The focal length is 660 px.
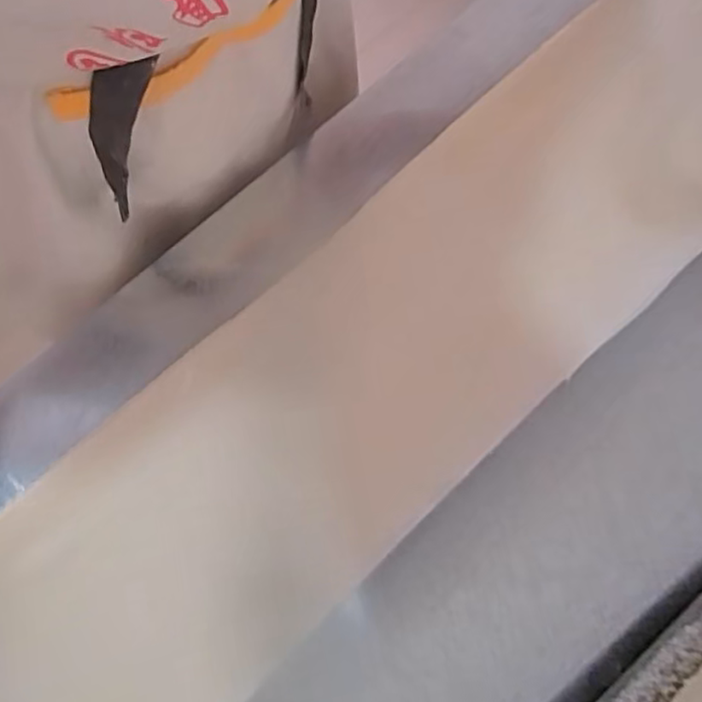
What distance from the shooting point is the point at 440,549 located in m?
0.521

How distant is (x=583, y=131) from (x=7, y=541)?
541 millimetres

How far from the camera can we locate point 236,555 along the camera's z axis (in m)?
0.496

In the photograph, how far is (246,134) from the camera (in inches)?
20.49

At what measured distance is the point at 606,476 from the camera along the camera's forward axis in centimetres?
54.3

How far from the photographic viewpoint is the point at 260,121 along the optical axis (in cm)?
52.1

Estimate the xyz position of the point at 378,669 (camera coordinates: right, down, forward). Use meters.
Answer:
(0.013, 0.217, 0.497)

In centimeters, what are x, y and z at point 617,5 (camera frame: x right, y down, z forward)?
(19.2, -26.0, 49.1)

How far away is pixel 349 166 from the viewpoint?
22.69 inches

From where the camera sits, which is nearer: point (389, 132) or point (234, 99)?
point (234, 99)

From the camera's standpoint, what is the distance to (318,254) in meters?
0.563

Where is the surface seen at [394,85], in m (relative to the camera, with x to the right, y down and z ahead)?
(0.035, -0.245, 0.588)

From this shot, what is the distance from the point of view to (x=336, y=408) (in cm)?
54.2

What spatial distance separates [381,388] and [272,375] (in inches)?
3.50

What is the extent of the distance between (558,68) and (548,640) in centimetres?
42.7

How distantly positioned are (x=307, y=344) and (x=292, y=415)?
59mm

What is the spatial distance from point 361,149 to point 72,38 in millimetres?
336

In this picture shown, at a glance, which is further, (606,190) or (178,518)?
(606,190)

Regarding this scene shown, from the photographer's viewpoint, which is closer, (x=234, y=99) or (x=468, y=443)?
(x=234, y=99)

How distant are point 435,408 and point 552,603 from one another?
0.159 m

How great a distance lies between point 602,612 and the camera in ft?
1.746
